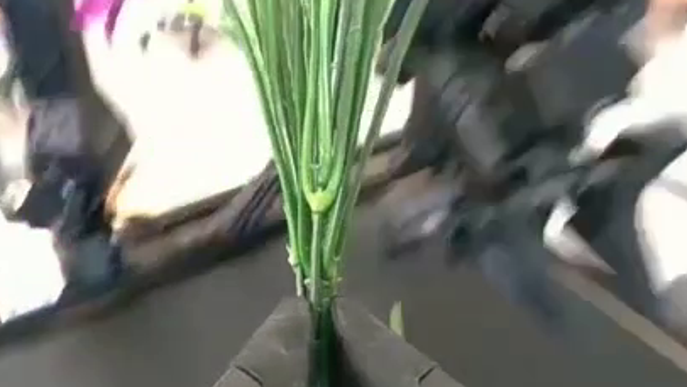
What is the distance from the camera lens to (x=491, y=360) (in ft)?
1.377

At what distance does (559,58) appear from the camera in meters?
0.263

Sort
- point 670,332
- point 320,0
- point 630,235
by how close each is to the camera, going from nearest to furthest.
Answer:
point 320,0 < point 630,235 < point 670,332

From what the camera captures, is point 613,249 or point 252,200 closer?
point 613,249

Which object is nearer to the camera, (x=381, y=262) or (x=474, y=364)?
(x=474, y=364)

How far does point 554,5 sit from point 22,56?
0.314 metres

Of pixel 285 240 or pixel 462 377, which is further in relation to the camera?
pixel 285 240

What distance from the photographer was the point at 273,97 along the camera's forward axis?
0.110m

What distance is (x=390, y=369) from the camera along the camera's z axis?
0.074 meters

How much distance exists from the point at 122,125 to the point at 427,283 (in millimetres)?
284

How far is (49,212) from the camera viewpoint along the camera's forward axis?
0.384 metres

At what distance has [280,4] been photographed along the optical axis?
106 millimetres

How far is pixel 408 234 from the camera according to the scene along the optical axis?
27.7cm

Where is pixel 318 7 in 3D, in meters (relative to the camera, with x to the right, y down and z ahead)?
(-0.005, -0.035, 0.105)

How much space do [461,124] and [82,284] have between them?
326 mm

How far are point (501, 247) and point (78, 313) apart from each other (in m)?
0.338

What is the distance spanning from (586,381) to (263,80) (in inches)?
15.35

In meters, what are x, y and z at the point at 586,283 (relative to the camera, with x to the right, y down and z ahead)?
(0.205, 0.078, 0.495)

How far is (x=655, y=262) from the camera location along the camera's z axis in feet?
0.952

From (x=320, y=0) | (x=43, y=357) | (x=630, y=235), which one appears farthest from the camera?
(x=43, y=357)

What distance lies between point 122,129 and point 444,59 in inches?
9.52

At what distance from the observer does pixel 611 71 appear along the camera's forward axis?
0.260 meters

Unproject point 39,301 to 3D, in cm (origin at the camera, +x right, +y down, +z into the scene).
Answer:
(-24.9, 8.8, 41.6)
